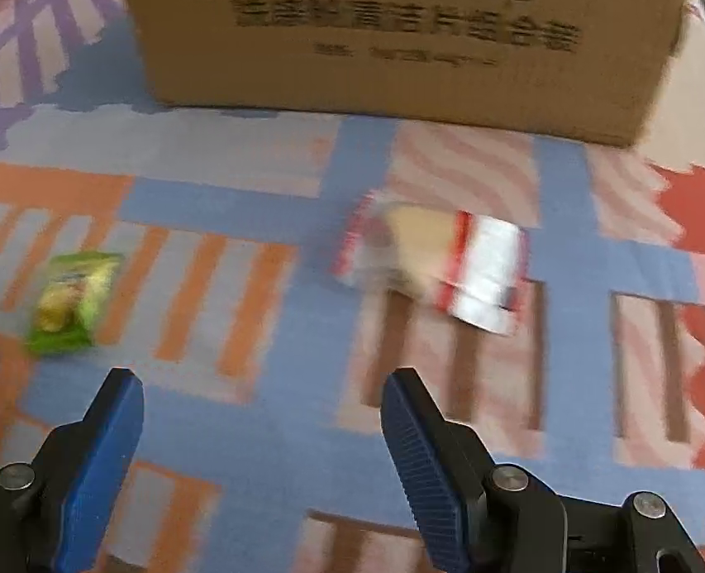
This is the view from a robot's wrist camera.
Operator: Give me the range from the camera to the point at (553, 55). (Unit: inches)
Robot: Approximately 6.8 inches.
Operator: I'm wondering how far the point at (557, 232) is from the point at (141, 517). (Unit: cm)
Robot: Somewhere around 17.0 centimeters.
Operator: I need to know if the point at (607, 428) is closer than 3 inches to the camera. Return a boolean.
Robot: false
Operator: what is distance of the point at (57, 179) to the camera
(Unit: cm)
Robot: Close to 20.5 centimeters.
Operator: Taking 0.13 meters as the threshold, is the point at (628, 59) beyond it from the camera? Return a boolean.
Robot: true
